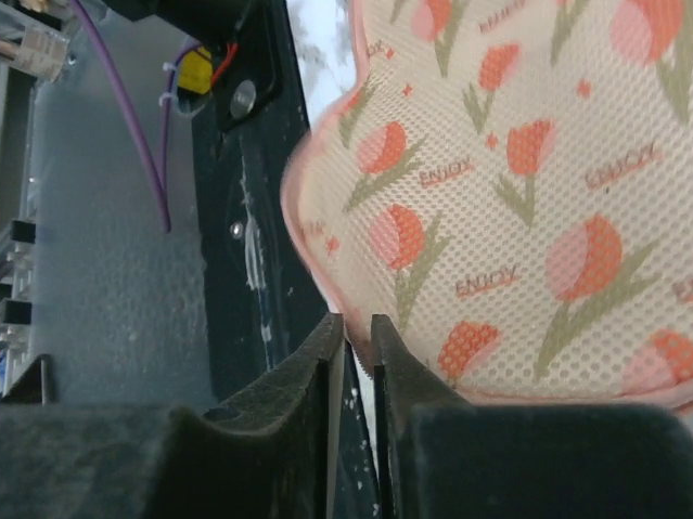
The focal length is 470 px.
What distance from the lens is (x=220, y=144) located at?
377mm

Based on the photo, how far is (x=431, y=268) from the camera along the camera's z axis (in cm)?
17.7

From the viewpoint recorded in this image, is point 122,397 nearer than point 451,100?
No

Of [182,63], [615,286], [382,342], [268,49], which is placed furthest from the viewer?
[182,63]

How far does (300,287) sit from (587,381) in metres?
0.184

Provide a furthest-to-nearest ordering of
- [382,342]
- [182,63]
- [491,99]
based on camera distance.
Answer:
[182,63] → [491,99] → [382,342]

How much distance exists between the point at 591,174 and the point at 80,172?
0.602 m

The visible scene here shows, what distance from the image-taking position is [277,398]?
0.267ft

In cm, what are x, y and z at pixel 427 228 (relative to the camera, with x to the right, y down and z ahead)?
(3.2, -1.2, 18.3)

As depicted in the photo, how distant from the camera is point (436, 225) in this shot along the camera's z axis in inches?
7.14

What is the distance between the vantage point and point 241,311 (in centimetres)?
32.2

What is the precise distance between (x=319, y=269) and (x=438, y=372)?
2.70 inches

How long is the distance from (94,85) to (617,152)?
645mm

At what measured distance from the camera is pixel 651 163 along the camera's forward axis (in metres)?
0.138

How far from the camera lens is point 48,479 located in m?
0.032

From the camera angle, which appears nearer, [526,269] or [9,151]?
[526,269]

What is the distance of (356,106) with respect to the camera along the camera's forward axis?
0.748 feet

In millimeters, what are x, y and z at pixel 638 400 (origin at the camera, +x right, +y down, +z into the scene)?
(84, 40, 128)

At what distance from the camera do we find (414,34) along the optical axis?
22.4 centimetres

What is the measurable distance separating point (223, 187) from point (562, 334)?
28.4cm

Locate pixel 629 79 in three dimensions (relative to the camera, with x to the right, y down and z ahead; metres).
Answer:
(0.093, -0.059, 0.148)

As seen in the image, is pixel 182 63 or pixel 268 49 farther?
pixel 182 63

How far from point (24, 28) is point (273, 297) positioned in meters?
0.589
